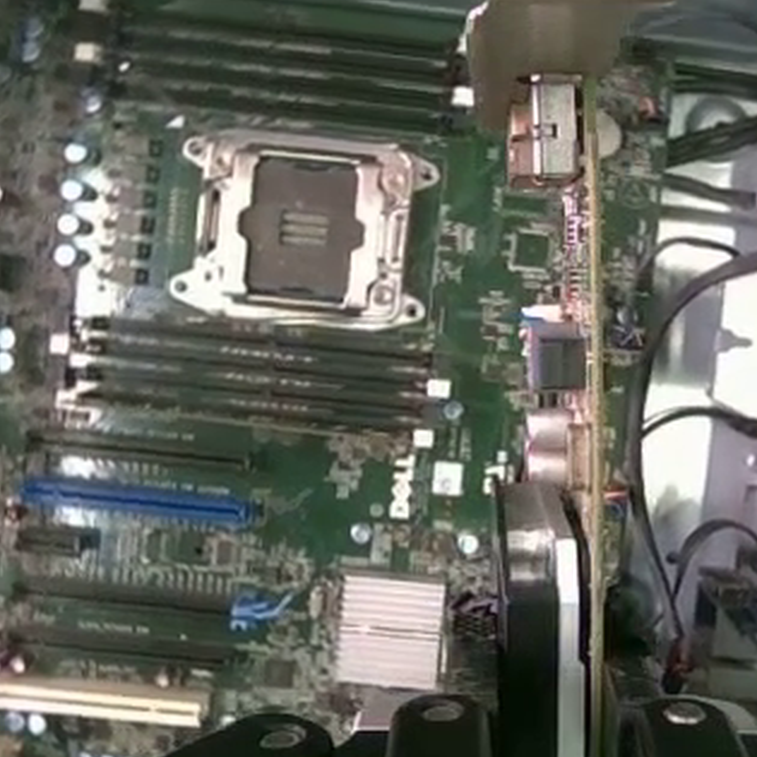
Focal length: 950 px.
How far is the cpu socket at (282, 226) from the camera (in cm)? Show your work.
Actual size: about 8.5 cm
Edge pixels: (197, 218), (408, 240)
Apparent size = sqrt((408 - 197)^2 + (240 - 218)^2) = 212 px
Distance = focal length * actual size / apparent size = 950 * 8.5 / 212 = 38.1 cm
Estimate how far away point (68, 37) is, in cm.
38.1
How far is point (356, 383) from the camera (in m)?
0.39
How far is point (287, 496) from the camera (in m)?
0.39
